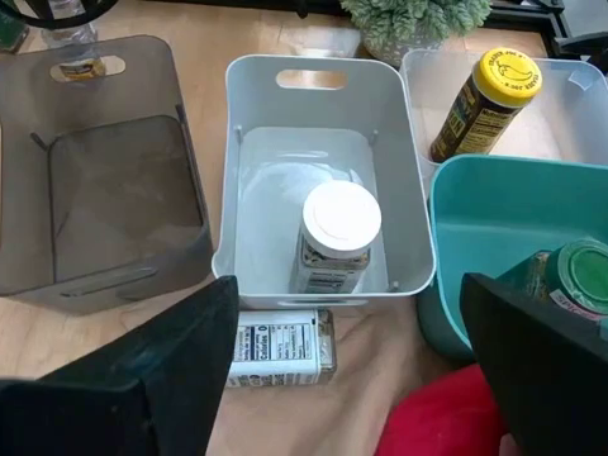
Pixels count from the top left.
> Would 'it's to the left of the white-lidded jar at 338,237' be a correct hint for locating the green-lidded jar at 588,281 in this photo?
No
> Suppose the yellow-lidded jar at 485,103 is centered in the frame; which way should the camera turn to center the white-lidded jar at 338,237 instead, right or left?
Left
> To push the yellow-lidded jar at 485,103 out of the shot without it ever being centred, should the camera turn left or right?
Left
